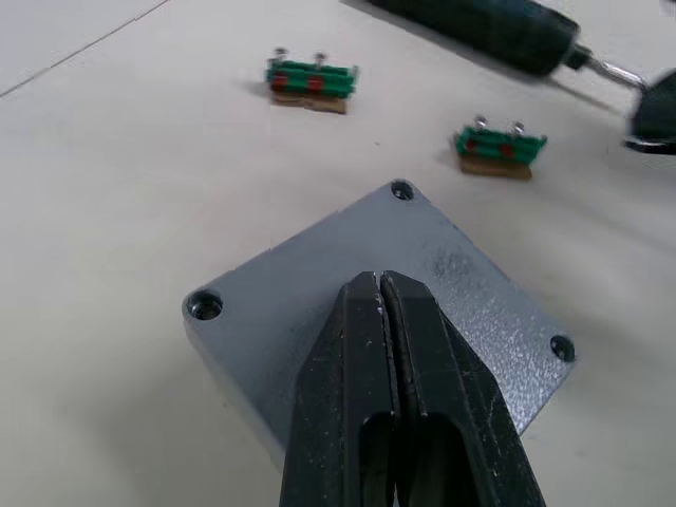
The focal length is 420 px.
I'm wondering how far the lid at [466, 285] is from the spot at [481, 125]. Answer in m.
~0.134 meters
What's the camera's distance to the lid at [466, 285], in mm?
~117 millimeters
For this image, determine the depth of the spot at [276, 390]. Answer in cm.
~9.1 centimeters
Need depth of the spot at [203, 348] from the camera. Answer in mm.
~97 millimeters
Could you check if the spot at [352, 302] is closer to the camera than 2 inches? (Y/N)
N
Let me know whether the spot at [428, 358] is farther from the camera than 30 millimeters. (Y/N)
Y
